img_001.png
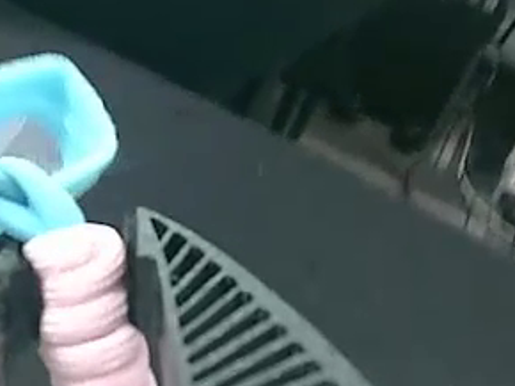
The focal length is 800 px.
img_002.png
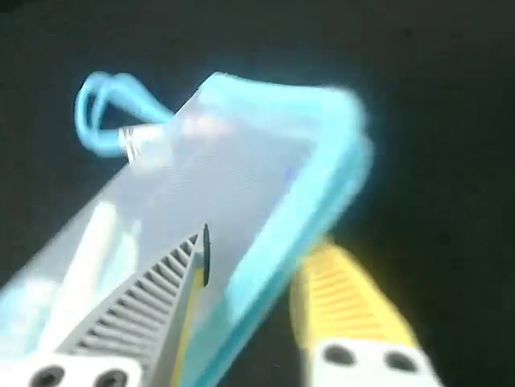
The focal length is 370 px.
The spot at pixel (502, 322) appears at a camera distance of 19.4 cm.
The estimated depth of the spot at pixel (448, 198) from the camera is 22.7 cm.
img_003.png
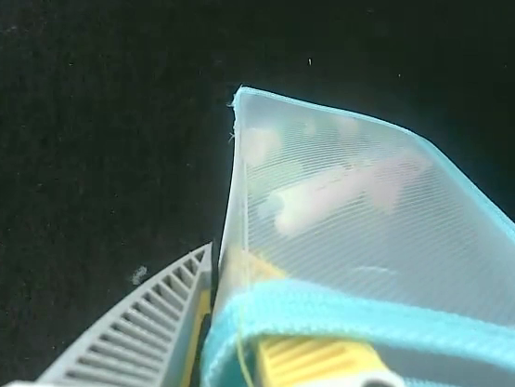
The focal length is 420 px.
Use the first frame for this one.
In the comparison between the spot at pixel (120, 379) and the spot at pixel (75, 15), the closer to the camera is the spot at pixel (120, 379).
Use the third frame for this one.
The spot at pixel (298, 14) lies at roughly 30.4 cm from the camera.
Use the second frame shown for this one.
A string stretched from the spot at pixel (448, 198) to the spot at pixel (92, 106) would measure 26.9 cm.
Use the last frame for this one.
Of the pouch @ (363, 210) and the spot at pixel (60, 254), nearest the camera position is the pouch @ (363, 210).
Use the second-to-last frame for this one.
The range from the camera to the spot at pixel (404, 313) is 20.1 cm.
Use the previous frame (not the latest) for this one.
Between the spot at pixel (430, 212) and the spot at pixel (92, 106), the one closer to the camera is the spot at pixel (430, 212).
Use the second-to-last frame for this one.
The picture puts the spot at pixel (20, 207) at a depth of 26.3 cm.
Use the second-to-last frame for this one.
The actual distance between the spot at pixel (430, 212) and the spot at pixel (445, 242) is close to 2.0 cm.
